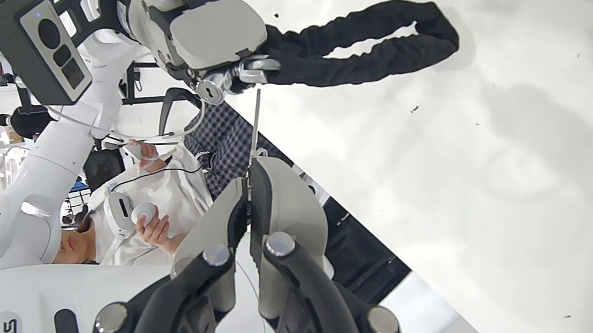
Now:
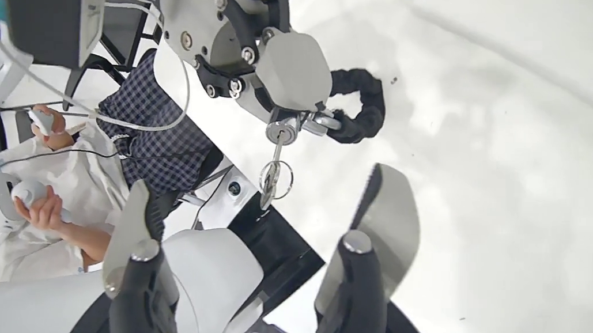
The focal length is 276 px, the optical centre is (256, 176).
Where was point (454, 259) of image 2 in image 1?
[546, 242]
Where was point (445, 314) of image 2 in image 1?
[544, 311]
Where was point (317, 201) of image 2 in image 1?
[378, 190]
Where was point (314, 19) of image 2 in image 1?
[348, 9]
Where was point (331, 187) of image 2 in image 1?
[390, 174]
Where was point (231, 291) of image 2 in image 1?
hidden
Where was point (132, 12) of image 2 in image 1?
hidden
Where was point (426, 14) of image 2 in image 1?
out of view
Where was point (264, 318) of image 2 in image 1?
hidden
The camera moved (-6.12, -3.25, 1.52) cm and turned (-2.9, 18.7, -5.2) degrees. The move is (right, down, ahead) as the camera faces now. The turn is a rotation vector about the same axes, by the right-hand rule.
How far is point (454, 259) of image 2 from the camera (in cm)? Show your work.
Match in image 1: (546, 242)
Lens distortion: too large to triangulate
Depth ≈ 37.5 cm
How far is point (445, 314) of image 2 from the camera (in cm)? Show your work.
Match in image 1: (544, 311)
Lens distortion: too large to triangulate
Depth ≈ 39.4 cm
